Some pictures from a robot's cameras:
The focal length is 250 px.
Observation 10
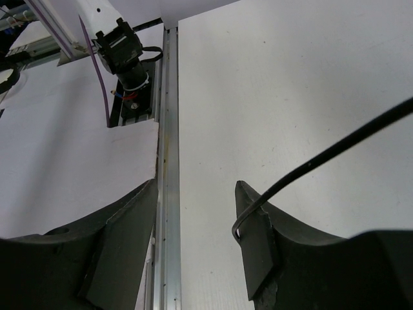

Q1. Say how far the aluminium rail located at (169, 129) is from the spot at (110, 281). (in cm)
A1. The real-world distance between the aluminium rail located at (169, 129) and the spot at (110, 281) is approximately 43 cm.

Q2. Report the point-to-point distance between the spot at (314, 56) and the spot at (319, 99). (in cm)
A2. Measured point to point, the spot at (314, 56) and the spot at (319, 99) are 12 cm apart.

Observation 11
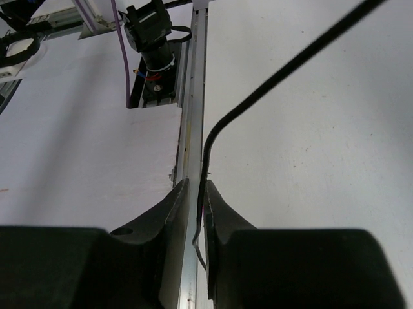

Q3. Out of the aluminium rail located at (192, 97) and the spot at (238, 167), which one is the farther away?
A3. Out of the aluminium rail located at (192, 97) and the spot at (238, 167), the one further from the camera is the aluminium rail located at (192, 97).

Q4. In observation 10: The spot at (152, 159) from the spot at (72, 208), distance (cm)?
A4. The vector from the spot at (152, 159) to the spot at (72, 208) has a length of 16 cm.

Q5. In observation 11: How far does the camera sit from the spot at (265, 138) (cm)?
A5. Looking through the camera, the spot at (265, 138) is about 39 cm away.

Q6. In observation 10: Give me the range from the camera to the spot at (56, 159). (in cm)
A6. Relative to the camera, the spot at (56, 159) sits at a depth of 53 cm.

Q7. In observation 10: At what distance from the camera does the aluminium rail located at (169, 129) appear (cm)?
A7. The estimated depth of the aluminium rail located at (169, 129) from the camera is 49 cm.

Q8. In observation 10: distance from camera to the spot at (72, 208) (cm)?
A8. The photo places the spot at (72, 208) at a depth of 44 cm.

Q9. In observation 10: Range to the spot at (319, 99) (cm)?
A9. The z-distance from the camera to the spot at (319, 99) is 43 cm.

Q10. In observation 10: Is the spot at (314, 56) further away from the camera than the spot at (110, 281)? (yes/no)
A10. Yes

